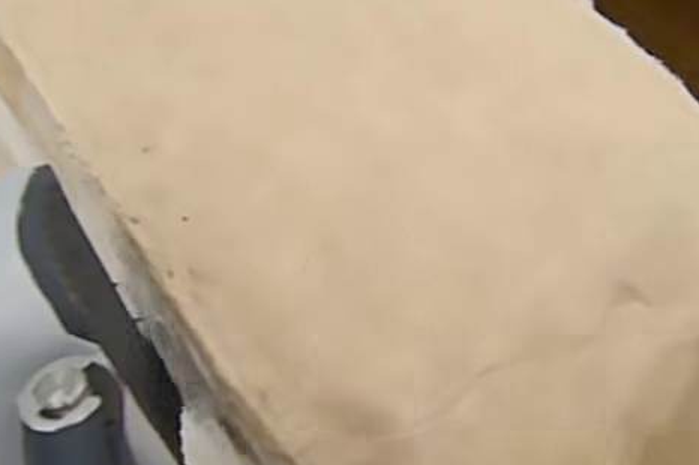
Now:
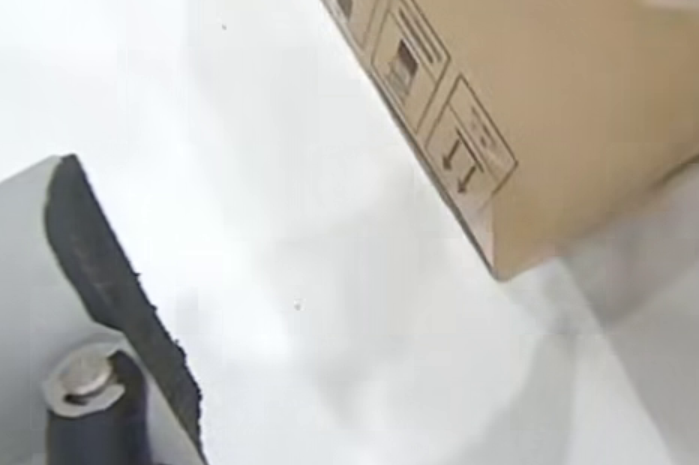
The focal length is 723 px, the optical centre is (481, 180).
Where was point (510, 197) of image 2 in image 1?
out of view
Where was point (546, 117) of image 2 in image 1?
out of view
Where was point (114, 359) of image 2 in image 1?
on the gripper
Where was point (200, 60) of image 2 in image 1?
out of view
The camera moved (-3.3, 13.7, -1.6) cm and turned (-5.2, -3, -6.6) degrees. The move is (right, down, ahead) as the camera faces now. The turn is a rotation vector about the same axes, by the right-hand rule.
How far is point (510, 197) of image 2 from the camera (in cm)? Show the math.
In image 1: out of view, so can't triangulate
Estimated depth ≈ 21.7 cm
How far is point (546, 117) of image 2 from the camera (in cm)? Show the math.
In image 1: out of view, so can't triangulate
Estimated depth ≈ 18.7 cm
